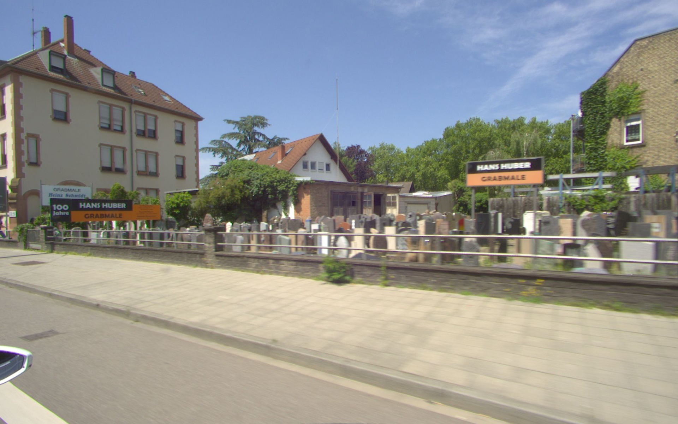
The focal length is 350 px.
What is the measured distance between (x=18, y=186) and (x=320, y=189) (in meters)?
20.6

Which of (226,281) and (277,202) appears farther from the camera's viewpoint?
(277,202)

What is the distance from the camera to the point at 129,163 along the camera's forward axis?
30.4m

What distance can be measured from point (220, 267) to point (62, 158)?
25.3 m

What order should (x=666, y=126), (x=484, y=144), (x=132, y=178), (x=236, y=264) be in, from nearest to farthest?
(x=236, y=264) < (x=666, y=126) < (x=132, y=178) < (x=484, y=144)

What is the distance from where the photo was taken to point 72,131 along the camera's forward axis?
26667 millimetres

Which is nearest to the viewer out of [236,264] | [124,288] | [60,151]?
[124,288]

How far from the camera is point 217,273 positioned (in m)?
8.35

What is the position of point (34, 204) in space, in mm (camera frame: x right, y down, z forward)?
(-21814, -945, 24795)

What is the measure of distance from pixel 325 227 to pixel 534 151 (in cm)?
3467

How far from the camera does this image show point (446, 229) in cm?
1179

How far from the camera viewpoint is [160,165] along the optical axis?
1296 inches

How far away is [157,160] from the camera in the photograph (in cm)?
3283

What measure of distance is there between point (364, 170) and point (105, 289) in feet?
243

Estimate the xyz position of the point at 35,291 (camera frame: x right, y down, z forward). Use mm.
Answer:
(-6592, 1516, 7509)

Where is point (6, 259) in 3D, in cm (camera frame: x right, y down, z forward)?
(-1190, 140, 1240)

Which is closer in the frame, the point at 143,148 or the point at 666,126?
the point at 666,126

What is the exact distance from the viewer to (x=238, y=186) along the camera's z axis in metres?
21.9

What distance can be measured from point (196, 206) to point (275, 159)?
28167mm

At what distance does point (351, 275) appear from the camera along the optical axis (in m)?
6.85

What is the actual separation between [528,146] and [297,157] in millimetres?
27262

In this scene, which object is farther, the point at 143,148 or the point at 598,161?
the point at 143,148

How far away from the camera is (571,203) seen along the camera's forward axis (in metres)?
15.9
